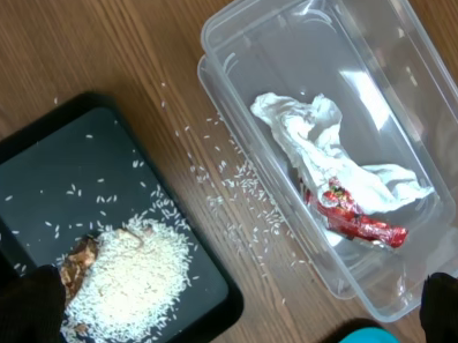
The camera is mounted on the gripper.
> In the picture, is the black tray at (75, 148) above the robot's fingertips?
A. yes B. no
A
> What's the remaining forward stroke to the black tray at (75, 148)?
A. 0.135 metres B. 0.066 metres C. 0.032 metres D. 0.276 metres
D
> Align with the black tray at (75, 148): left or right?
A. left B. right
A
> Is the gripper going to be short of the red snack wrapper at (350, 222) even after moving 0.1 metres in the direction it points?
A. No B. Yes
B
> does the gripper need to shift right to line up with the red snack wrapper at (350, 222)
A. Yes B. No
A
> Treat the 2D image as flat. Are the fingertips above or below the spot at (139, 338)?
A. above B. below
A
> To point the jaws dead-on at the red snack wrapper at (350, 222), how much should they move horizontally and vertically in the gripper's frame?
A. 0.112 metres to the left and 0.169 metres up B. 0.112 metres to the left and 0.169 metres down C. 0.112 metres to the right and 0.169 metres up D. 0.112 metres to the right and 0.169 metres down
D
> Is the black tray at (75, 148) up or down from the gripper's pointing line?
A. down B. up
A
